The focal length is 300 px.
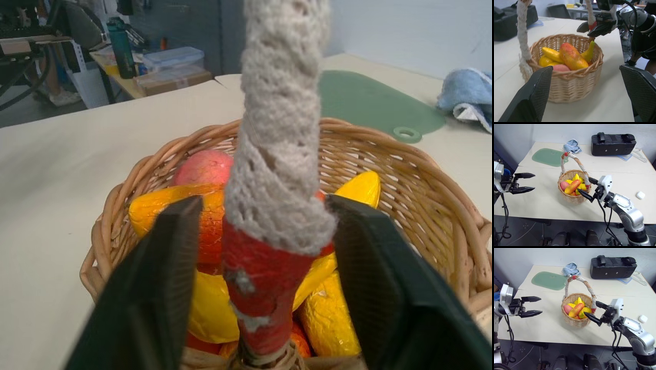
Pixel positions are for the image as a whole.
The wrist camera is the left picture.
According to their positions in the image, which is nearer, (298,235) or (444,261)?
(298,235)

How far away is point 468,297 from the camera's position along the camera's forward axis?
0.115 metres

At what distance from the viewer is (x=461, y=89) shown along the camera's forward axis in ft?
1.506

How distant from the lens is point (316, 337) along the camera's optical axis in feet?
0.518

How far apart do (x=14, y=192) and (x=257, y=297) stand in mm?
374

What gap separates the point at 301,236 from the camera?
0.063 metres

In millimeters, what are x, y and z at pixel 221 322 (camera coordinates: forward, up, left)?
(142, -65, 10)

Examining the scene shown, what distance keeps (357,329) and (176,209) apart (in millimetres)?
59

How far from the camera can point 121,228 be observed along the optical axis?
0.548 feet

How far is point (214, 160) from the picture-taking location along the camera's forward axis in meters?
0.212

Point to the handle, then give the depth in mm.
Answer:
(281, 154), 59 mm

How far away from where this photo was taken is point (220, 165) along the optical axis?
0.210 metres

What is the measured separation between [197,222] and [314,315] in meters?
0.105

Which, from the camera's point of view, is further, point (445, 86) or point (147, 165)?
point (445, 86)

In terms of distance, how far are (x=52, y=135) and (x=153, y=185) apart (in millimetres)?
326

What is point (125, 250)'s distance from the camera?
165 millimetres

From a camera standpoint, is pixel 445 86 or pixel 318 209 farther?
pixel 445 86

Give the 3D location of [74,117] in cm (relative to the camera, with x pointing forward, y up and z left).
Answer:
(48.9, 10.7, 27.5)
